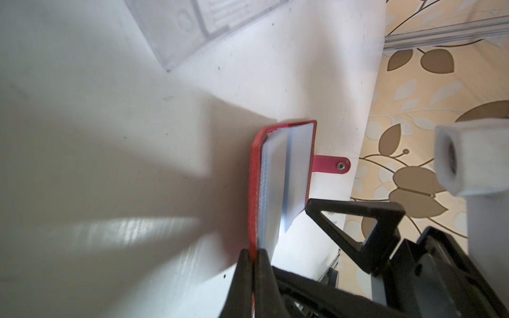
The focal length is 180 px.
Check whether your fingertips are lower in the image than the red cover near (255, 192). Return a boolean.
True
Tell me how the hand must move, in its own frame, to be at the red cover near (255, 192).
Right: 0.1 cm, up: 2.7 cm, forward: 1.9 cm
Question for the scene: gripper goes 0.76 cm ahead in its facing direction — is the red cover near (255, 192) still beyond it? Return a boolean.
True
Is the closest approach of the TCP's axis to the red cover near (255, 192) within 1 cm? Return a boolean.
False
